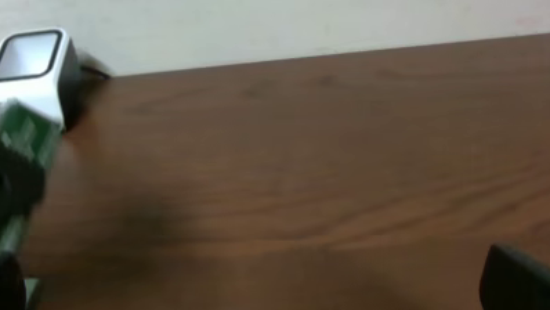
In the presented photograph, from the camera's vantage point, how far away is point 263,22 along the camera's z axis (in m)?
0.553

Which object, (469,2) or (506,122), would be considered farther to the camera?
(469,2)

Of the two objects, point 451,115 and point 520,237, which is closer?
point 520,237

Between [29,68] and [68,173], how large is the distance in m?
0.136

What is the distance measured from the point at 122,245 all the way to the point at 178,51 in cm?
31.1

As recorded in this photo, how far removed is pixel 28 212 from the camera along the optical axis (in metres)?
0.158

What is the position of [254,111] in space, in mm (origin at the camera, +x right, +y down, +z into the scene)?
(-22, -46, 474)

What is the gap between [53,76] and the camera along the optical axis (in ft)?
1.450

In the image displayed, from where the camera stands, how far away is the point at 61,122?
0.457 m

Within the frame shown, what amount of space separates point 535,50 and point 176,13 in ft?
1.427

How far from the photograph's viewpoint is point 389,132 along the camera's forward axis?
0.423 meters

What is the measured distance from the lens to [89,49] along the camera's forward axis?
0.555 metres

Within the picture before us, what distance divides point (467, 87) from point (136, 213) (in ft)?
1.178

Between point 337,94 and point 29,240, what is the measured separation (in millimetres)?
326

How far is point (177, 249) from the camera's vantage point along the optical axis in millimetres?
322

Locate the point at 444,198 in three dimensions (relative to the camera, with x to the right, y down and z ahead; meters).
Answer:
(0.126, 0.032, 0.345)

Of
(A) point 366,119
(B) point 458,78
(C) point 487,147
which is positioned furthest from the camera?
(B) point 458,78

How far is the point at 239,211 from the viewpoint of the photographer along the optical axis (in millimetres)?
350

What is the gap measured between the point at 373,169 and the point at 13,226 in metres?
0.285

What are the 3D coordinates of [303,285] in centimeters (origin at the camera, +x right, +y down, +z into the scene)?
(1.7, 8.2, 28.9)

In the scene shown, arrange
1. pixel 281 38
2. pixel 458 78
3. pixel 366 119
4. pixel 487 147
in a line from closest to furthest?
pixel 487 147, pixel 366 119, pixel 458 78, pixel 281 38

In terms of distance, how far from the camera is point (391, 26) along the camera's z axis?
0.568 metres

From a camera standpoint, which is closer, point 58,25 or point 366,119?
point 366,119
